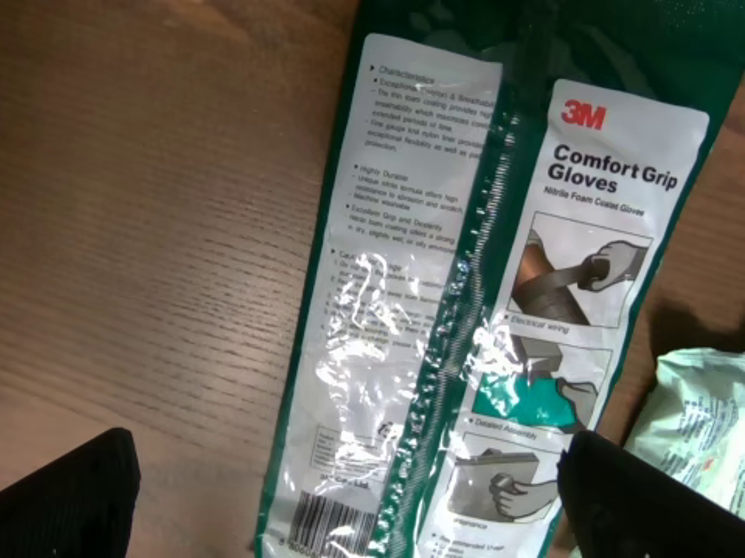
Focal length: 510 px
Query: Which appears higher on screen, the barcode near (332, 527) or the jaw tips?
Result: the jaw tips
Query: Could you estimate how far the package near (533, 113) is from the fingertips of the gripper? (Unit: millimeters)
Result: 141 mm
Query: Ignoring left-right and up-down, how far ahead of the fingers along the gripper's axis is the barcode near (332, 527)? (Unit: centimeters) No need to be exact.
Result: 8 cm
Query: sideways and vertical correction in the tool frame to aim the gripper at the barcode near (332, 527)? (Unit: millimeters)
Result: 5 mm to the left; 130 mm down
